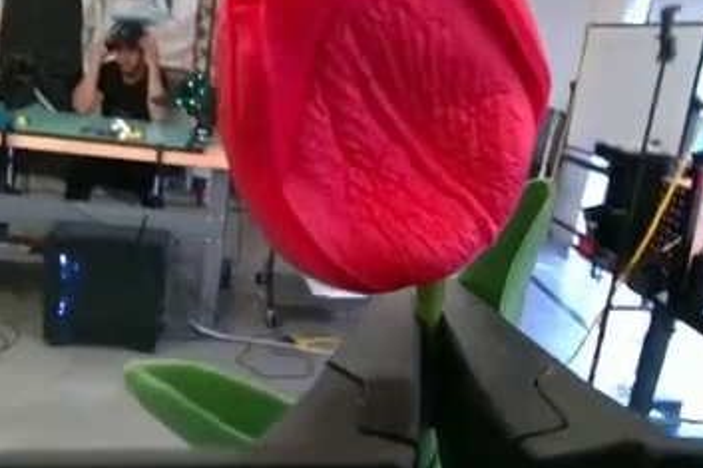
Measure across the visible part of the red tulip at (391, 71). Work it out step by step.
Actual size ≈ 4.2 cm
Edge pixels: (228, 147), (526, 9)
Size in pixels = √((526 - 228)² + (147 - 9)²) = 328 px
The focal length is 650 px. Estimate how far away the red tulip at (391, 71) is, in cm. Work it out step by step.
Distance = focal length × actual size / size in pixels = 650 × 4.2 / 328 = 8.3 cm
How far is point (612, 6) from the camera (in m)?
4.45
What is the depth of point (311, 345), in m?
2.92
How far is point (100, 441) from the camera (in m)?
2.08
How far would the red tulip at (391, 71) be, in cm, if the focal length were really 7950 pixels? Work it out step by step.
Distance = focal length × actual size / size in pixels = 7950 × 4.2 / 328 = 101.8 cm
